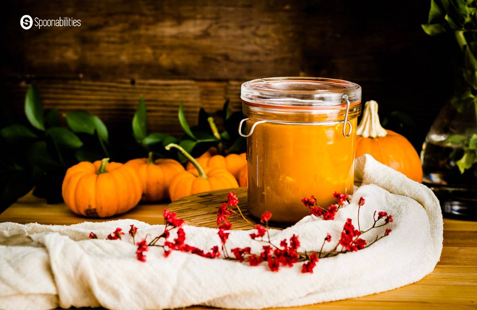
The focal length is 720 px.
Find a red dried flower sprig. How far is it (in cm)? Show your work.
Pixel: (268, 250)
Edge pixels: (91, 238), (389, 231)
Size in pixels = √((389 − 91)² + (238 − 231)²) = 298 px
Actual size ≈ 23.5 cm
Distance from the camera = focal length × actual size ÷ size in pixels = 720 × 23.5 ÷ 298 = 56.8 cm
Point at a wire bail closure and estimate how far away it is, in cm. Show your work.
Pixel: (343, 121)
Edge pixels: (238, 128), (347, 117)
Size in pixels = √((347 − 238)² + (128 − 117)²) = 110 px
Actual size ≈ 9.4 cm
Distance from the camera = focal length × actual size ÷ size in pixels = 720 × 9.4 ÷ 110 = 61.5 cm
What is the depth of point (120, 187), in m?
0.728
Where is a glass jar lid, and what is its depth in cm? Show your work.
Pixel: (299, 92)
Edge pixels: (241, 92), (360, 92)
Size in pixels = 360 − 241 = 119 px
Actual size ≈ 10.3 cm
Distance from the camera = focal length × actual size ÷ size in pixels = 720 × 10.3 ÷ 119 = 62.3 cm
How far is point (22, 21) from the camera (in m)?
0.913
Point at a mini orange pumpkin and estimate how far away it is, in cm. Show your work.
Pixel: (386, 145)
Edge pixels: (361, 120), (421, 179)
Size in pixels = √((421 − 361)² + (179 − 120)²) = 84 px
Actual size ≈ 9.2 cm
Distance from the camera = focal length × actual size ÷ size in pixels = 720 × 9.2 ÷ 84 = 78.9 cm
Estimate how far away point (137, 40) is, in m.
0.916
